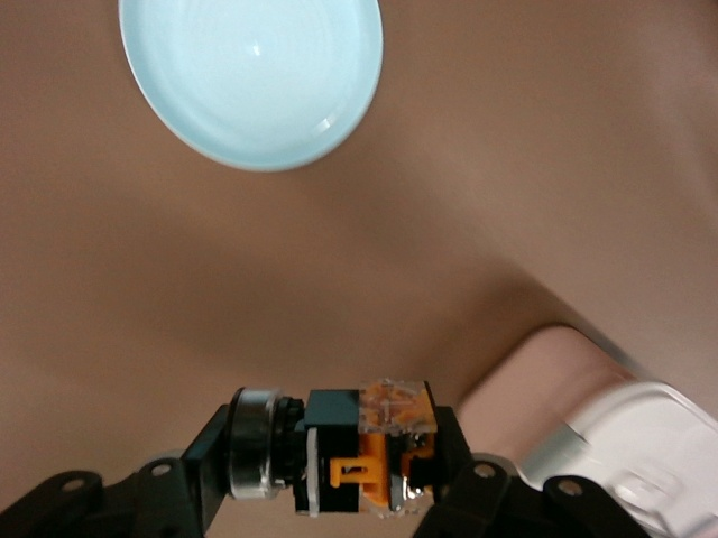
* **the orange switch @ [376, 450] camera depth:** 4.9 inches
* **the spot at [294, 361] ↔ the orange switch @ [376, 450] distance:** 14.5 inches
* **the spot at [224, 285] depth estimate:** 16.6 inches
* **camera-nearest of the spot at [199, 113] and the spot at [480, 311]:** the spot at [199, 113]
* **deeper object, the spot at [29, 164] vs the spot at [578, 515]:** the spot at [29, 164]
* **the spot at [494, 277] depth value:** 19.1 inches
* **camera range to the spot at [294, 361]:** 19.0 inches
